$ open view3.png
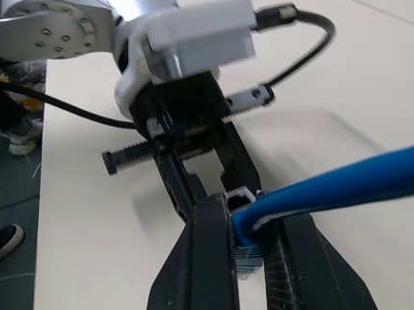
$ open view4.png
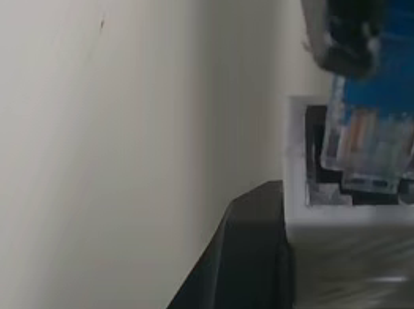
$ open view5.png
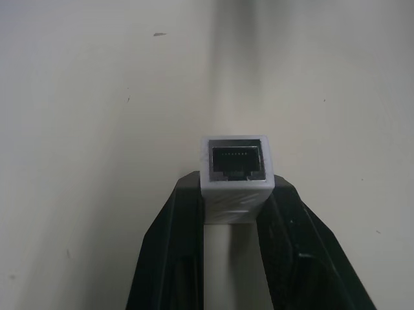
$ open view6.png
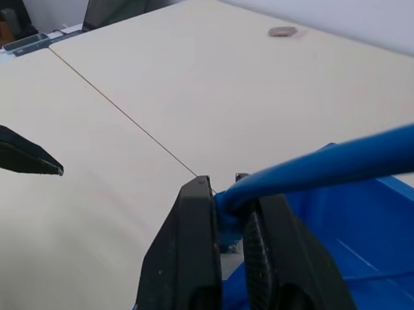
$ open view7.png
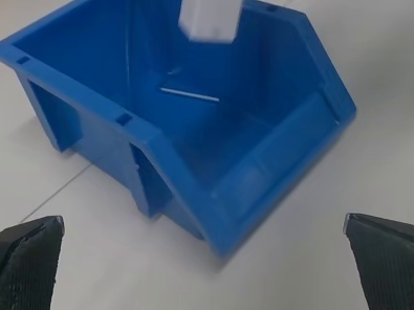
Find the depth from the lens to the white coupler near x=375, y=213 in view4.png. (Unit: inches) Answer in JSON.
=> {"answer_in": 2.7}
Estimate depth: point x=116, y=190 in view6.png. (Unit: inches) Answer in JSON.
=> {"answer_in": 13.2}
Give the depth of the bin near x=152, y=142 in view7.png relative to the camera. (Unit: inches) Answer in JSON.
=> {"answer_in": 7.1}
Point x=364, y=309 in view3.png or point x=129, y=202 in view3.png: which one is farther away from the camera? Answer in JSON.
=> {"answer": "point x=129, y=202 in view3.png"}
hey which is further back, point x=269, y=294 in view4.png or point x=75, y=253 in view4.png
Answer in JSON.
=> {"answer": "point x=75, y=253 in view4.png"}
